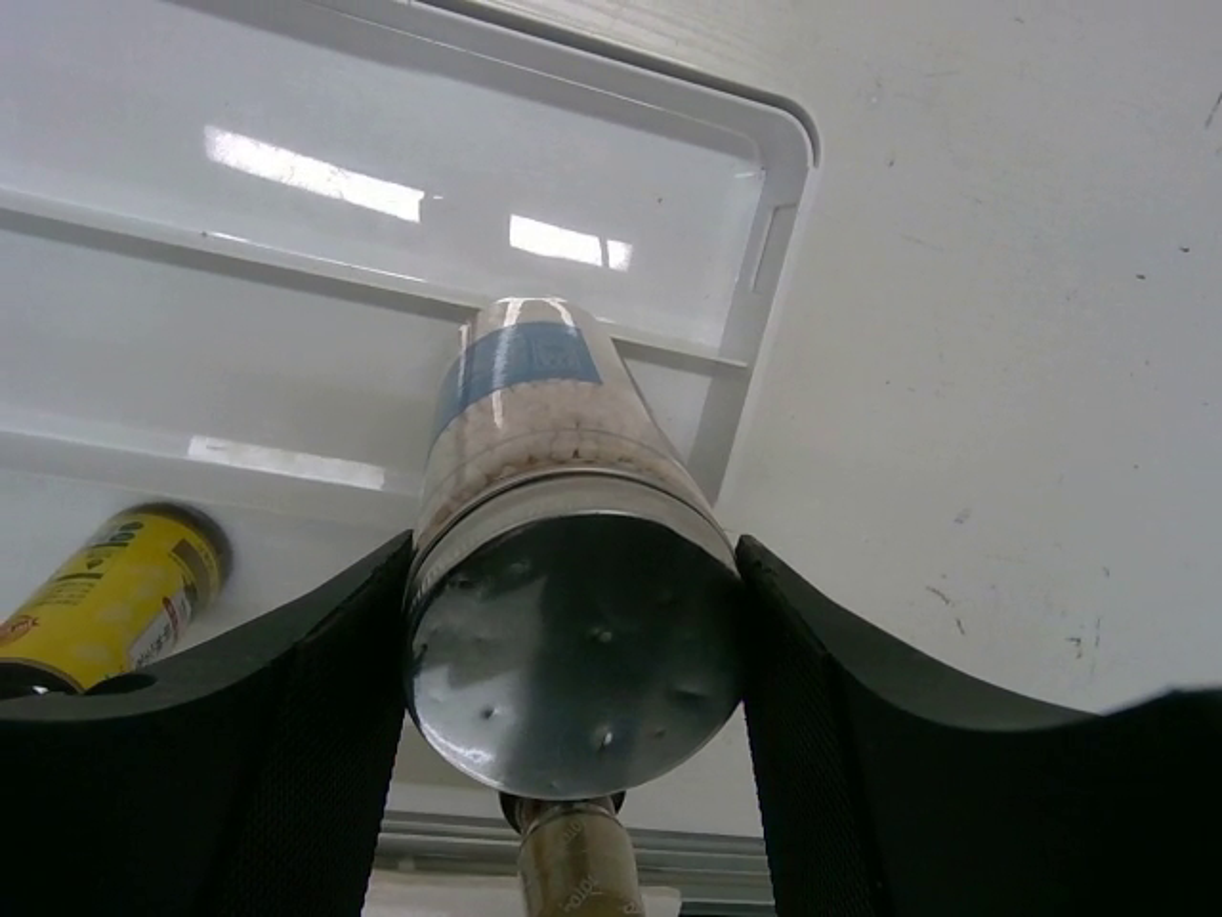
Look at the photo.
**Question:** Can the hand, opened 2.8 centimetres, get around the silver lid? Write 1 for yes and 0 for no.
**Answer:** 0

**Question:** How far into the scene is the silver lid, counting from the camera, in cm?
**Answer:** 11.7

